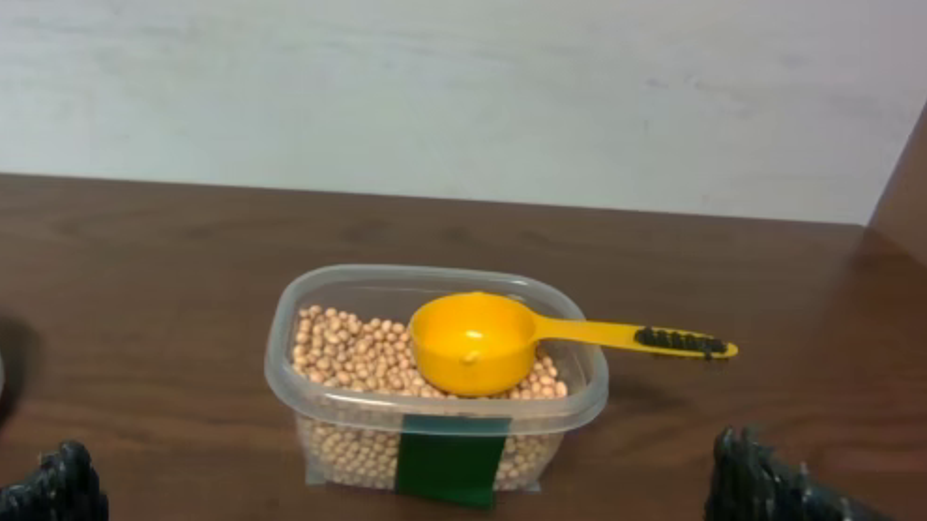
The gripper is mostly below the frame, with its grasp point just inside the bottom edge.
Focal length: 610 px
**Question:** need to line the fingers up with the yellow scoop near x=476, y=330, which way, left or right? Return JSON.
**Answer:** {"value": "right"}

